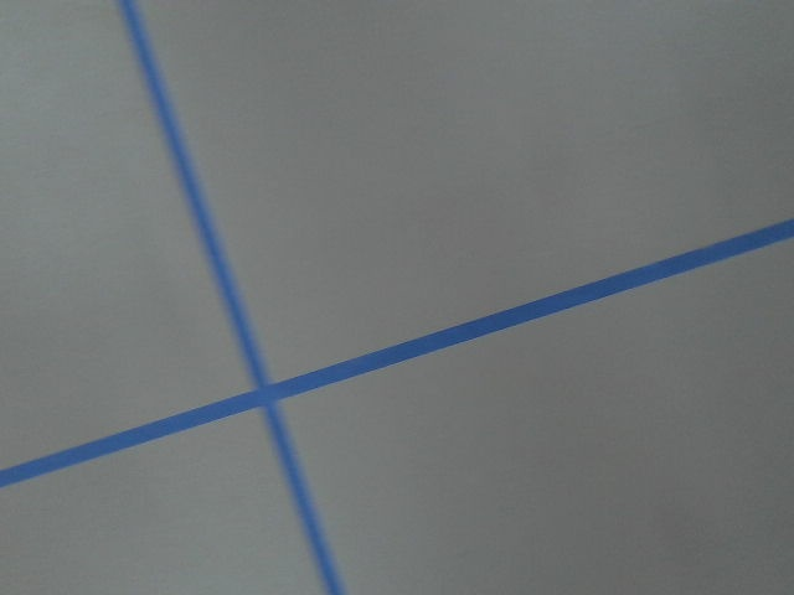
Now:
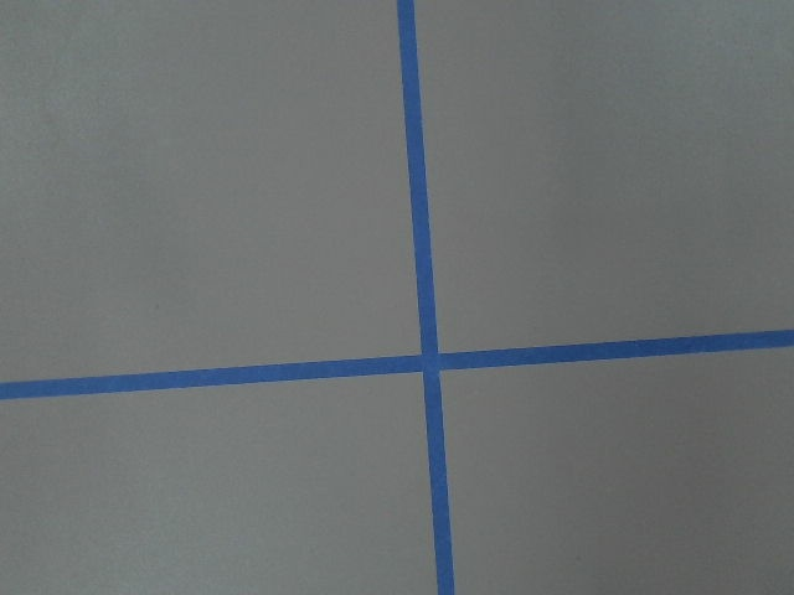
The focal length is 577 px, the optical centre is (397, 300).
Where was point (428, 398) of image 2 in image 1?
[274, 430]
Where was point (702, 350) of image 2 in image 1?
[531, 318]
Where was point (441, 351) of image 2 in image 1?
[276, 381]
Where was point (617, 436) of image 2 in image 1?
[467, 425]
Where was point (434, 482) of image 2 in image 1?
[300, 511]
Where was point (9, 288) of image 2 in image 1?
out of view
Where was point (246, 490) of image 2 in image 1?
[124, 559]
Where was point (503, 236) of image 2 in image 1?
[306, 254]
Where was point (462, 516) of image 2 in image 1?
[335, 538]
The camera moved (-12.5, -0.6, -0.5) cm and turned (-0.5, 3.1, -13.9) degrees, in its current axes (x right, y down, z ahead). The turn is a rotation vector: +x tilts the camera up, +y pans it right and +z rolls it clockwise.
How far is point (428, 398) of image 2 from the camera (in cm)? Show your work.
Same point in image 1: (274, 430)
Lens distortion: small
With the camera's turn undone = (274, 430) rotated by (0.5, -3.1, 13.9) degrees = (214, 389)
Parallax in x = 214 - 428 = -214 px
Pixels from centre = 214 - 397 = -183 px
Depth = (focal length × move right - pixels from centre × move ahead) / parallax = (577 × (-12.5) - (-183) × (-0.5)) / (-214) = (-7212.5 - 91.5) / (-214) = -7304 / (-214) = 34.1 cm
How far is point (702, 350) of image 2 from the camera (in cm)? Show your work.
Same point in image 1: (531, 318)
Lens distortion: small
With the camera's turn undone = (531, 318) rotated by (0.5, -3.1, 13.9) degrees = (491, 340)
Parallax in x = 491 - 702 = -211 px
Pixels from centre = 491 - 397 = 94 px
Depth = (focal length × move right - pixels from centre × move ahead) / parallax = (577 × (-12.5) - 94 × (-0.5)) / (-211) = (-7212.5 - (-47)) / (-211) = -7165.5 / (-211) = 34.0 cm
